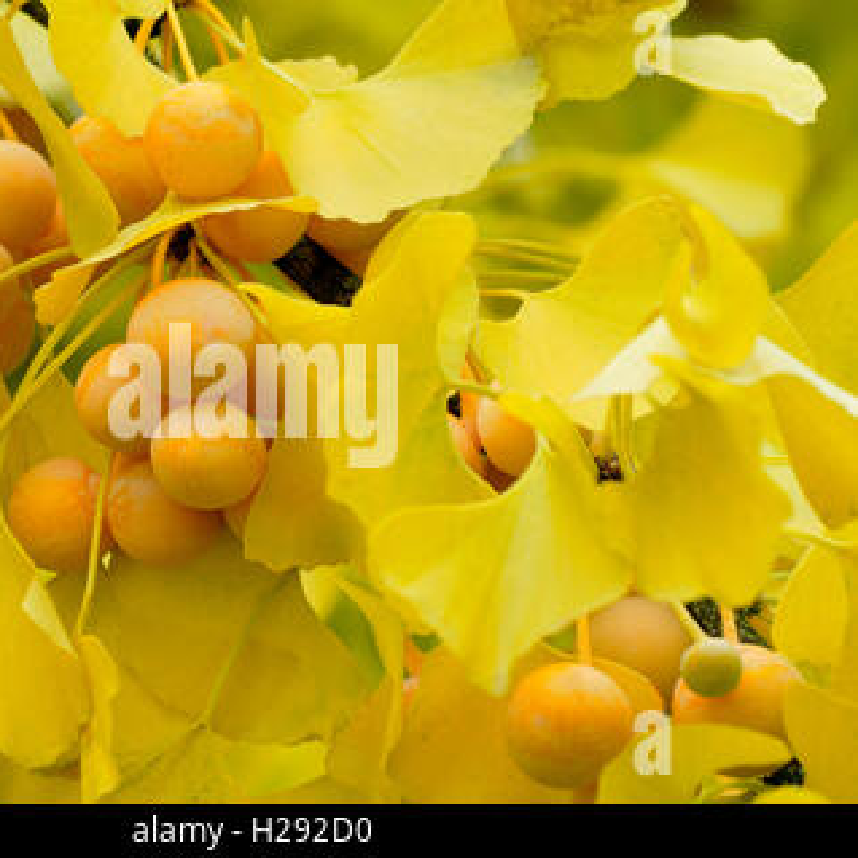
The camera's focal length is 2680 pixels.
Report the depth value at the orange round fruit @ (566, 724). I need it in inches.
Approx. 22 in
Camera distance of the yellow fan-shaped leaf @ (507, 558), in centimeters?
Approx. 53 cm
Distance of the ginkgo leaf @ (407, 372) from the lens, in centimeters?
Approx. 56 cm
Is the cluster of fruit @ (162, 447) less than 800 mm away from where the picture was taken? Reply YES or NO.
YES
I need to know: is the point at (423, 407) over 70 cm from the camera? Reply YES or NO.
NO
